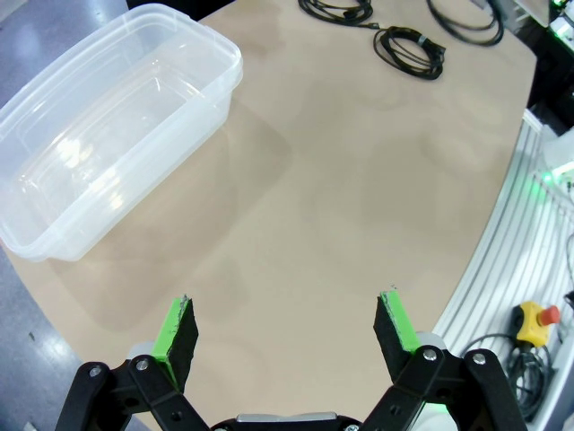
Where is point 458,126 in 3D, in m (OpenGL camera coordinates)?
(0.300, 0.164, -0.495)

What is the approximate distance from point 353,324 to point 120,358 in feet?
0.910

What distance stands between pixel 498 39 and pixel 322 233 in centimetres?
73.9

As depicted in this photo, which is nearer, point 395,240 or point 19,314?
point 395,240

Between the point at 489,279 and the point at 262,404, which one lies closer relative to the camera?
the point at 262,404

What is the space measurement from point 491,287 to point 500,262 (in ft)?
0.204

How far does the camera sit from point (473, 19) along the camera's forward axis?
651 mm

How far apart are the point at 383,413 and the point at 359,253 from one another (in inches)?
13.17

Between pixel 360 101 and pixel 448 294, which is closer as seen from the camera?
pixel 448 294

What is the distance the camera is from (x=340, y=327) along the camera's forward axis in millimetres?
364

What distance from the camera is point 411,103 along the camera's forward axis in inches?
19.40

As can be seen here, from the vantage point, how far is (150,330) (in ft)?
1.095

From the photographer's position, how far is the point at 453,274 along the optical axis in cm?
40.4

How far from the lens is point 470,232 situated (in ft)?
1.409

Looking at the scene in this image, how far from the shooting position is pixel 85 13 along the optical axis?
1625 mm

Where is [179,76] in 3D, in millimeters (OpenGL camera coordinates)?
(-160, 215, -438)

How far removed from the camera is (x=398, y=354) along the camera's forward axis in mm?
101
